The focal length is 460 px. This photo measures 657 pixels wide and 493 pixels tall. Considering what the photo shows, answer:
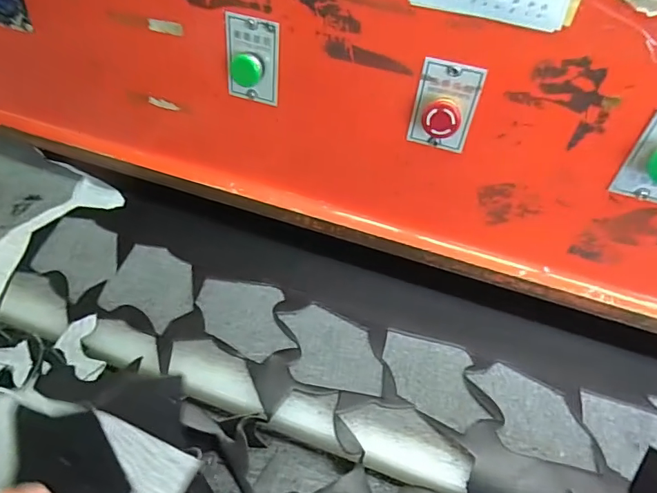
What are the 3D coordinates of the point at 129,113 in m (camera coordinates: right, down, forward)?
(-0.256, -0.171, 0.595)

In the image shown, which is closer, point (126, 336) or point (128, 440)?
point (128, 440)

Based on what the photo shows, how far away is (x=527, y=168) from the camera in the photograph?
484 millimetres

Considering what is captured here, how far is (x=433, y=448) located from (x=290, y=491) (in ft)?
0.478

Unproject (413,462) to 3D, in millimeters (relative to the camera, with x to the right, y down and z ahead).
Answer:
(83, 212, 454)

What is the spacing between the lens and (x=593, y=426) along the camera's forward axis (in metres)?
0.494

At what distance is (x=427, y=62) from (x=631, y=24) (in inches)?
6.58

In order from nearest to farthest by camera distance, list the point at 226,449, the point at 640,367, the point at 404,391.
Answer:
the point at 226,449 → the point at 404,391 → the point at 640,367

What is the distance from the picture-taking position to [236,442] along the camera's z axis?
1.496ft

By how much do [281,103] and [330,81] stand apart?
2.70 inches

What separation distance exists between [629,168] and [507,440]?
29.5 centimetres

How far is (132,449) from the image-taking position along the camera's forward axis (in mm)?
360

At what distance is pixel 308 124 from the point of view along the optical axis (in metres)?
0.546

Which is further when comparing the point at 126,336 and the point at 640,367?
the point at 640,367

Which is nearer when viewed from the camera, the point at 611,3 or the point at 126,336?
the point at 611,3

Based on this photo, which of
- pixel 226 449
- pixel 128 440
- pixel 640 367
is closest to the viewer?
pixel 128 440

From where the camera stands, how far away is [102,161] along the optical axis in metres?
0.669

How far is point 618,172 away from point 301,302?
37.0 cm

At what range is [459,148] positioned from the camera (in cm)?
49.2

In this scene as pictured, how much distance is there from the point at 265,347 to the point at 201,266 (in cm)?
15.1

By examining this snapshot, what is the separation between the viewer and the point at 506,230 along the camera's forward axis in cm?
53.8

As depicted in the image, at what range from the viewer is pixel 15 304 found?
51.9 centimetres

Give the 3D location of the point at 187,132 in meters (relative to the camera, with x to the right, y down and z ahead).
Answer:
(-0.183, -0.148, 0.598)
